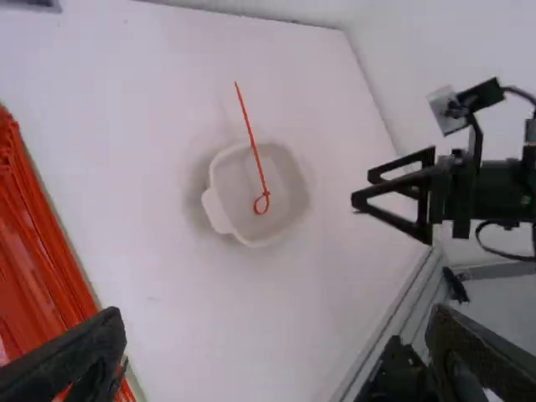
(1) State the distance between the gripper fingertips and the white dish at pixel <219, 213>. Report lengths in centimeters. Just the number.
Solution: 32.3
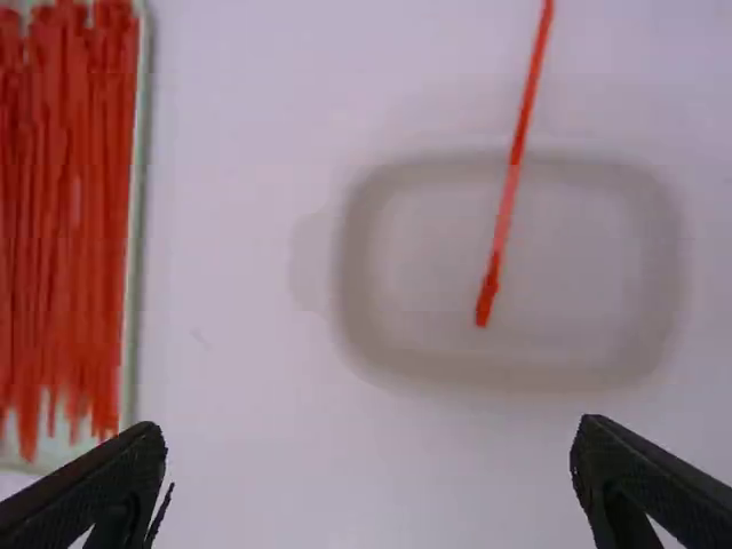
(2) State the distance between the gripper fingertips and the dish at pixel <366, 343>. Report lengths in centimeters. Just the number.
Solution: 18.1
